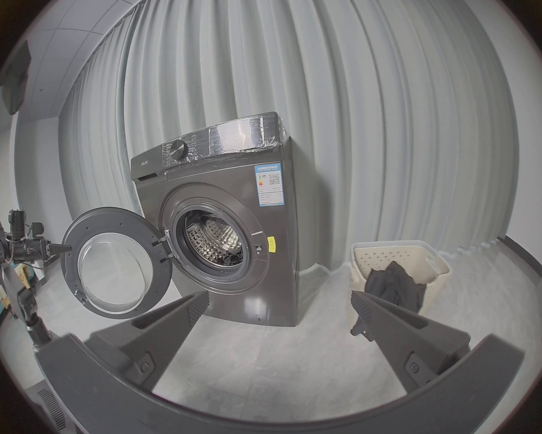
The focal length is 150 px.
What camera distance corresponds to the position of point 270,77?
2.191 feet

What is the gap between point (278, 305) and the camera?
57.0 centimetres

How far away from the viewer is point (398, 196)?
2.302 ft

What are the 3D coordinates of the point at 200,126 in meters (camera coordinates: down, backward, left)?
(-0.565, -0.824, 0.443)

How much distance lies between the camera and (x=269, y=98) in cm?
71.2

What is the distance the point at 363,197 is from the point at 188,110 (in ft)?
3.807

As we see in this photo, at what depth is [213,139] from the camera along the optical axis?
0.376 metres

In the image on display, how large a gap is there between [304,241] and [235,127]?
0.748 metres

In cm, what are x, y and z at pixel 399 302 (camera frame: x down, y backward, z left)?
(27.0, -34.6, -39.8)

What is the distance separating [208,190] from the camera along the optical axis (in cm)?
44.4

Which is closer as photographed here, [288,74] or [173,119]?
[288,74]

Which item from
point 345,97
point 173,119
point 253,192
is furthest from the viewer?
point 173,119

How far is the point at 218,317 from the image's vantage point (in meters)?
0.699

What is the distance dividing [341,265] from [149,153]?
1.233 metres

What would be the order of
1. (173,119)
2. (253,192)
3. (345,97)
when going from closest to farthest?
(253,192)
(345,97)
(173,119)

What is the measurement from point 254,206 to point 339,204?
55.7 cm

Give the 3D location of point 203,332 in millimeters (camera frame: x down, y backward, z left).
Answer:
(590, -636, 350)

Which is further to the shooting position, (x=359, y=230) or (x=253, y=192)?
(x=359, y=230)

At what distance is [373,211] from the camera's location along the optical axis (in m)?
0.761

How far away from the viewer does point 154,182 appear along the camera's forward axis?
1.534 feet

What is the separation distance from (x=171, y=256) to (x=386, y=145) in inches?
45.47

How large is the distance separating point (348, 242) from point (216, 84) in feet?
4.165
